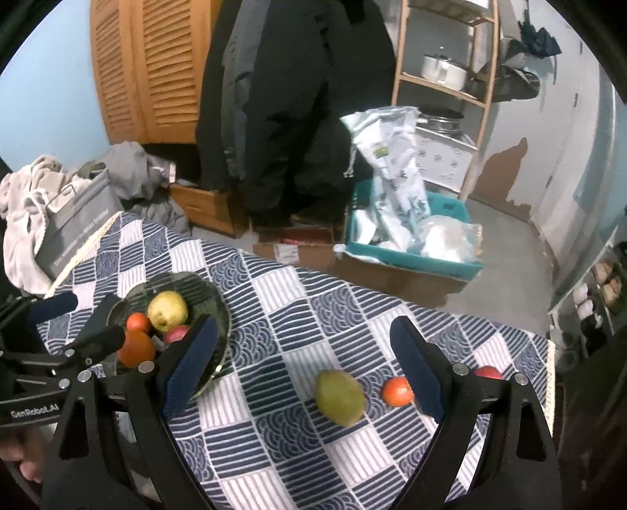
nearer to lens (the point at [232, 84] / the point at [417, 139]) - The point at [232, 84].
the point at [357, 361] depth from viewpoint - 32.6 cm.
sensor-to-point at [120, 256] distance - 44.9 cm.
